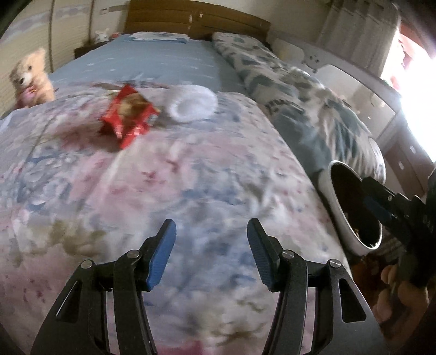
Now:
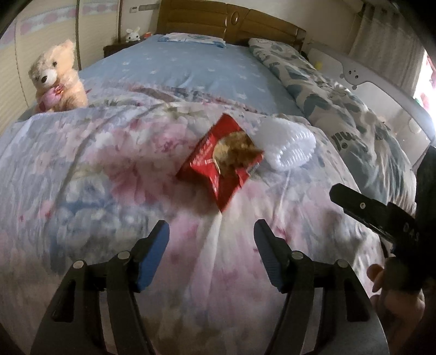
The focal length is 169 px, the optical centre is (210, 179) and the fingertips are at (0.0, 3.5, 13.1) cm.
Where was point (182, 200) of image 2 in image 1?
[101, 145]
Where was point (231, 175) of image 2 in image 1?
[132, 124]
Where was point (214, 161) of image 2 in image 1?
[119, 115]
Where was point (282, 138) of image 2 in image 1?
[175, 96]
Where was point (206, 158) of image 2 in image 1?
[114, 114]
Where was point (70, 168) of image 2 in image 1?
[37, 139]
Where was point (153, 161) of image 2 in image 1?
[89, 126]
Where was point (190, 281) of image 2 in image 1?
[93, 192]
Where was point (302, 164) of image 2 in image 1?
[208, 118]
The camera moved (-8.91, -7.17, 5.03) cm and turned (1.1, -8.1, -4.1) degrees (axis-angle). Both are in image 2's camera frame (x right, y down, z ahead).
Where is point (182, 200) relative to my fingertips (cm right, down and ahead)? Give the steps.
Match in image 1: (101, 145)
Lens distortion: too large to triangulate
Estimated depth ≈ 16.0 cm
Right of the camera = (x − centre x) × depth ÷ focal length = (182 − 210) × 16.0 ÷ 169 = -2.7 cm
Down from the camera = (y − centre y) × depth ÷ focal length = (200 − 179) × 16.0 ÷ 169 = 2.0 cm
From the fingertips = (right, down, depth) − fingertips = (-2.7, 2.0, 16.0) − (0.0, 3.5, 13.1) = (-2.7, -1.5, 2.9) cm
Between the fingers? no
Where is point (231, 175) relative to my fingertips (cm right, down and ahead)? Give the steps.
Match in image 1: (132, 124)
Lens distortion: too large to triangulate
Estimated depth ≈ 15.9 cm
Right of the camera = (x − centre x) × depth ÷ focal length = (231 − 210) × 15.9 ÷ 169 = 2.0 cm
Down from the camera = (y − centre y) × depth ÷ focal length = (175 − 179) × 15.9 ÷ 169 = -0.4 cm
From the fingertips = (right, down, depth) − fingertips = (2.0, -0.4, 15.9) − (0.0, 3.5, 13.1) = (2.0, -3.9, 2.8) cm
Between the fingers? no
